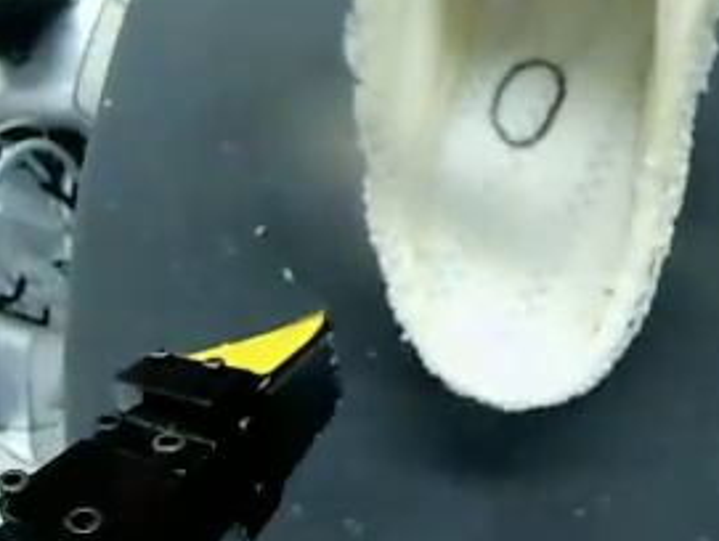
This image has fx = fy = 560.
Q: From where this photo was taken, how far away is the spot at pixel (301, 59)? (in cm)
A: About 20.0 cm
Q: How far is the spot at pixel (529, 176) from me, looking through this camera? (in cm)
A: About 16.3 cm
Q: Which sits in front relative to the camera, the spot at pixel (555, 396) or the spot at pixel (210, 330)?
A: The spot at pixel (555, 396)
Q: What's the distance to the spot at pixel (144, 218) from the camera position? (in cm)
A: About 21.2 cm
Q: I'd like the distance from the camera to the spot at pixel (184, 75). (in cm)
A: About 21.5 cm
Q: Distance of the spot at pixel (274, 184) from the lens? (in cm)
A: About 19.7 cm
